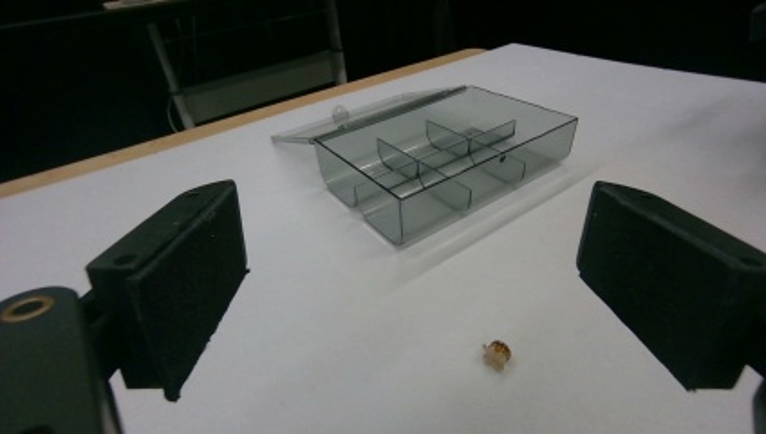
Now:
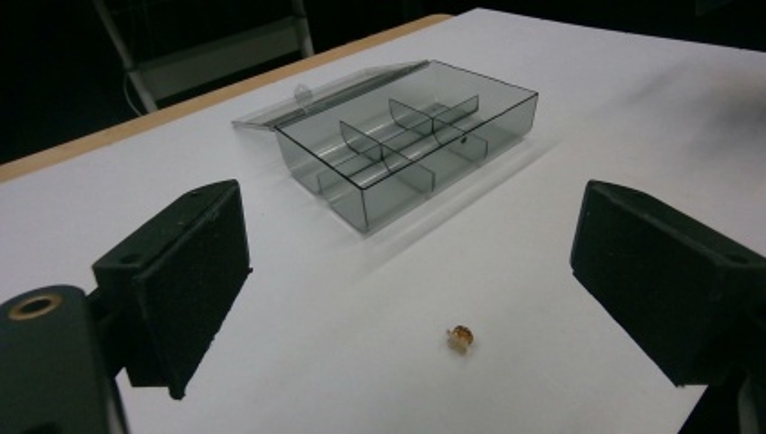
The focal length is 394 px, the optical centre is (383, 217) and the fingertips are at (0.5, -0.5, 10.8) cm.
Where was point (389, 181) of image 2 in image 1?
[425, 195]
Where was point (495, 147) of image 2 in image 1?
[532, 170]
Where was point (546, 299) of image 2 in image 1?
[588, 320]
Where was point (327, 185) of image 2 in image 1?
[364, 197]
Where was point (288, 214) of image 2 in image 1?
[321, 224]
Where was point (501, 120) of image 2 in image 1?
[539, 142]
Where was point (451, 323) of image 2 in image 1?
[487, 337]
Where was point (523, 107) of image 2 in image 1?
[561, 131]
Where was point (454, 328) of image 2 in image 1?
[491, 342]
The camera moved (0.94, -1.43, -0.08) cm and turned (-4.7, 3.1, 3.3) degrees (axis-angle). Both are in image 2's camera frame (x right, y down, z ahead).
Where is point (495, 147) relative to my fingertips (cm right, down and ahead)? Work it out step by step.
Same point in image 1: (532, 170)
Lens distortion: small
Corrected for the turn = (532, 170) rotated by (4.7, -3.1, -3.3) degrees = (506, 130)
Shift in y = 130 - 147 = -17 px
Pixels from centre = 130 - 217 = -87 px
Depth = (focal length * move down - pixels from centre * move ahead) / shift = (394 * (-1.43) - (-87) * (-0.08)) / (-17) = (-563.42 - 6.96) / (-17) = -570.38 / (-17) = 33.6 cm
Right of the camera = (x - centre x) * depth / focal length = (495 - 383) * 33.6 / 394 = 9.6 cm
Down from the camera = (y - centre y) * depth / focal length = (147 - 217) * 33.6 / 394 = -6.0 cm
From the fingertips = (right, down, depth) - fingertips = (9.6, -6.0, 33.6) - (0.5, -0.5, 10.8) = (9.1, -5.5, 22.8) cm
If I closed now, would that point be between the fingertips? no
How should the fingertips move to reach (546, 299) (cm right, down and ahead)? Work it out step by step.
Same point in image 1: (588, 320)
Lens distortion: small
Corrected for the turn = (588, 320) rotated by (4.7, -3.1, -3.3) degrees = (563, 273)
Shift in y = 273 - 299 = -26 px
Pixels from centre = 273 - 217 = 56 px
Depth = (focal length * move down - pixels from centre * move ahead) / shift = (394 * (-1.43) - 56 * (-0.08)) / (-26) = (-563.42 - (-4.48)) / (-26) = -558.94 / (-26) = 21.5 cm
Right of the camera = (x - centre x) * depth / focal length = (546 - 383) * 21.5 / 394 = 8.9 cm
Down from the camera = (y - centre y) * depth / focal length = (299 - 217) * 21.5 / 394 = 4.5 cm
From the fingertips = (right, down, depth) - fingertips = (8.9, 4.5, 21.5) - (0.5, -0.5, 10.8) = (8.4, 5.0, 10.7) cm
If I closed now, would that point be between the fingertips? no
